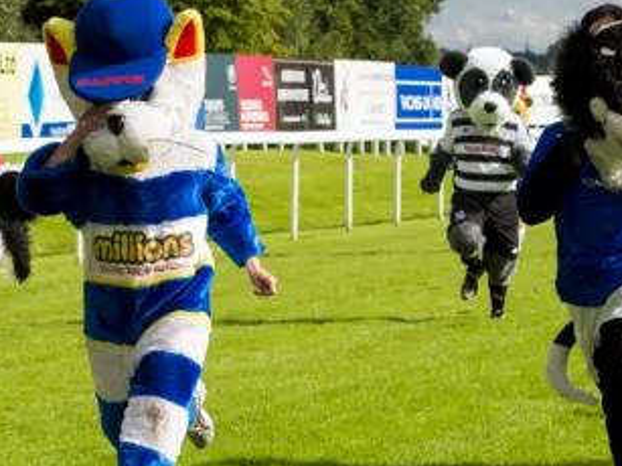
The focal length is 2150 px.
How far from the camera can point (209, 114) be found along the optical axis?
25.7 meters

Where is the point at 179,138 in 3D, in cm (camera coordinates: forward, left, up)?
(741, 45, 32)

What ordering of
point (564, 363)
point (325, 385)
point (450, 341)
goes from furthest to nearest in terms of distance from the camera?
point (450, 341) → point (325, 385) → point (564, 363)

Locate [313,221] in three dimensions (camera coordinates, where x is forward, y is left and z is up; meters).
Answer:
(32.23, -0.03, 0.17)

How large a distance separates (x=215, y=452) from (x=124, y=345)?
2322mm

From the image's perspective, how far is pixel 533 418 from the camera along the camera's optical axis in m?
10.7

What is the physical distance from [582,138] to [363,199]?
2789 centimetres

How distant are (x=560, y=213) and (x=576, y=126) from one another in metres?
0.35

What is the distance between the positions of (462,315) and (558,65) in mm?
7985

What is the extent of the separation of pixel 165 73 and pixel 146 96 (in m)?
0.12

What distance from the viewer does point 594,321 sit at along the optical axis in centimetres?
826

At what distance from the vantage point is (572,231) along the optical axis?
832cm

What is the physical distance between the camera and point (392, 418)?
1072 cm

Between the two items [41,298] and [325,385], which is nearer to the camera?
[325,385]

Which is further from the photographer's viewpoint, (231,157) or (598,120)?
(231,157)

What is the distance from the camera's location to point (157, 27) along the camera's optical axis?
742cm

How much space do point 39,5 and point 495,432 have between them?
45143 millimetres

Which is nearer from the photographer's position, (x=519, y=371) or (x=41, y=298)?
(x=519, y=371)

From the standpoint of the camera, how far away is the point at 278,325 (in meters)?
15.6

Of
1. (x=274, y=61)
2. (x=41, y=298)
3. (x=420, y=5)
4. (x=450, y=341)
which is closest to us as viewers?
(x=450, y=341)

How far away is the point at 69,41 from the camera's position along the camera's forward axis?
7.53m

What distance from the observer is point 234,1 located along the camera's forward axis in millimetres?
58909

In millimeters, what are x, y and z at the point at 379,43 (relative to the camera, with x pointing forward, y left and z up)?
(77054, -2461, 6772)
